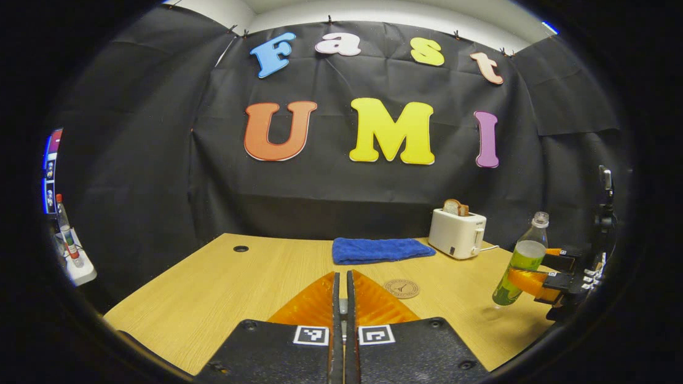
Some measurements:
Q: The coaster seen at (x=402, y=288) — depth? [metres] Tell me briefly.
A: Roughly 0.391 meters.
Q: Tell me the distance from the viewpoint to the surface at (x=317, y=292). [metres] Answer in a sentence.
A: It's about 0.113 meters away.
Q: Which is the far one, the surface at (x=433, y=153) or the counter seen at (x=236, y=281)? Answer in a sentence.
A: I'd go with the surface at (x=433, y=153).
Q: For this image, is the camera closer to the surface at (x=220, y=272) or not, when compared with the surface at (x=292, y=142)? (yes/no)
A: Yes.
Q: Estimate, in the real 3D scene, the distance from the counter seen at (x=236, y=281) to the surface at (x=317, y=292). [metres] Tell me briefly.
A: 0.378 meters or so.
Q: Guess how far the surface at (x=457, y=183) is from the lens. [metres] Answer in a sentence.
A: The depth is 0.700 meters.
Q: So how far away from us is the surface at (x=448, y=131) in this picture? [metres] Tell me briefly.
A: 0.697 meters.
